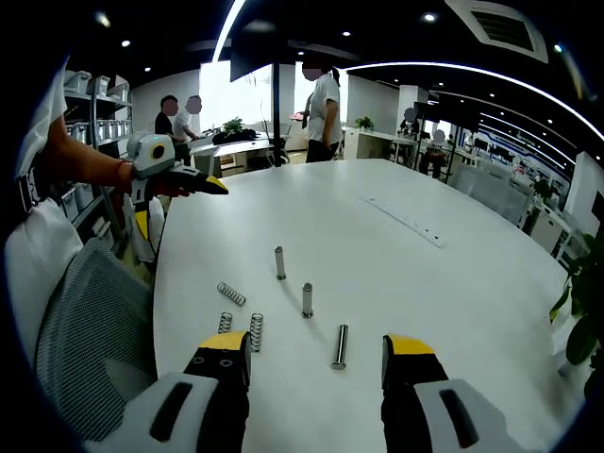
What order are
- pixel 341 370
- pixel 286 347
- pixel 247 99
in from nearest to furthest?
pixel 341 370, pixel 286 347, pixel 247 99

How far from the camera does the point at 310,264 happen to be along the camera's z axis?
34.8 cm

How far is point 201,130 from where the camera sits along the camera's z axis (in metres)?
3.447

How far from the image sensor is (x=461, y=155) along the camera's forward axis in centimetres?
313.5

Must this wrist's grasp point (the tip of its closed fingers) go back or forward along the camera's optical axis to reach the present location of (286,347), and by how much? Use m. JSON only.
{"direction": "forward", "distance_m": 0.097}

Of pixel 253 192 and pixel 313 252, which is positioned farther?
pixel 253 192

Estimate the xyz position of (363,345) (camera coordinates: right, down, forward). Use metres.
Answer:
(0.067, 0.132, 0.225)

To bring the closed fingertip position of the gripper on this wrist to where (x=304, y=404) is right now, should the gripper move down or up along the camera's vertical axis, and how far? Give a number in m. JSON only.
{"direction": "down", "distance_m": 0.112}

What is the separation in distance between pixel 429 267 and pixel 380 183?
484mm

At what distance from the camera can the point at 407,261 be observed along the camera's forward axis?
1.178 feet

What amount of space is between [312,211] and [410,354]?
17.79 inches

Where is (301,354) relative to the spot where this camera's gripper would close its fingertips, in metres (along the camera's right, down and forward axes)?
(-0.016, 0.074, 0.091)

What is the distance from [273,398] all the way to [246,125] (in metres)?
4.908

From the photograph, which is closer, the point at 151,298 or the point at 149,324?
the point at 149,324

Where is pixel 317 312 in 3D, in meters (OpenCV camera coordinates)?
(0.009, 0.098, 0.268)

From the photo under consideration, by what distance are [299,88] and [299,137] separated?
54.13 inches

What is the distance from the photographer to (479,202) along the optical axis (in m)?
0.708

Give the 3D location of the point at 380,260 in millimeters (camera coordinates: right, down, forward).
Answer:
(131, 35, 362)

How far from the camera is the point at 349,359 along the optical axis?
0.693 ft

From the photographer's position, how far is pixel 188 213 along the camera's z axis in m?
0.498

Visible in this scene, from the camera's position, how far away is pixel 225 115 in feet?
11.523

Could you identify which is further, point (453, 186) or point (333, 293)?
point (453, 186)

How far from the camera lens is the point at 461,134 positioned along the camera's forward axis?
390.7 cm

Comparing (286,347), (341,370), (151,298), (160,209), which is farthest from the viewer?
(160,209)

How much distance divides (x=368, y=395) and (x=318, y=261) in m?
0.236

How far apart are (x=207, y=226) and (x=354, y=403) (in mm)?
460

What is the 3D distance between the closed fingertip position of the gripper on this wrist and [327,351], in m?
0.120
